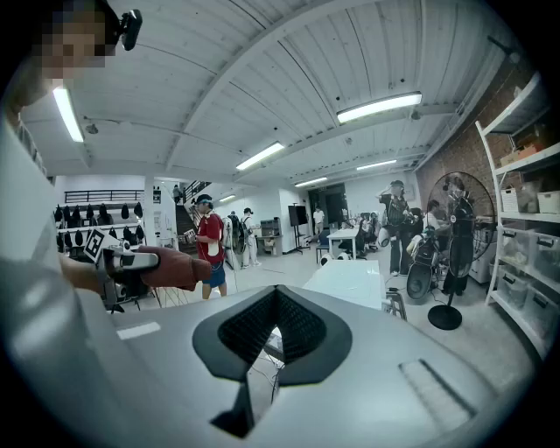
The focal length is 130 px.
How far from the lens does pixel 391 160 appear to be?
2.912 metres

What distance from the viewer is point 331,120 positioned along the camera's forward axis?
1.977 meters

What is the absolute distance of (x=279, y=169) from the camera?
13.814 feet

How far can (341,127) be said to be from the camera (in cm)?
209.8

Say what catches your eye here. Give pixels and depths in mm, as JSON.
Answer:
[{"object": "cloth", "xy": [172, 268], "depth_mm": 196}]

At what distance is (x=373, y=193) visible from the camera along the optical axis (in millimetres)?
4547

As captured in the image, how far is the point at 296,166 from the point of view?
4.126 meters

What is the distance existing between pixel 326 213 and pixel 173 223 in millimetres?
6155

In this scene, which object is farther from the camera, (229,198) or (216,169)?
(229,198)

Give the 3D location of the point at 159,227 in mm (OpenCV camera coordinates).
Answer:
(-6631, 354, 5857)

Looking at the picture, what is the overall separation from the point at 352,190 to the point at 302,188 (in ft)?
6.778

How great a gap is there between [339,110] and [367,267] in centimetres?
242.8

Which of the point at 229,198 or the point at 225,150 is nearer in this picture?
the point at 225,150

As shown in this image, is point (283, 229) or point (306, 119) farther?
point (283, 229)

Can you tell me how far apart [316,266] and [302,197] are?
3.109 m

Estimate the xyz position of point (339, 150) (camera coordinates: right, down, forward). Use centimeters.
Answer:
(165.9, -193.9, 319.4)

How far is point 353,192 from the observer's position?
4906 millimetres

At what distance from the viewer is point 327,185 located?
5070 mm
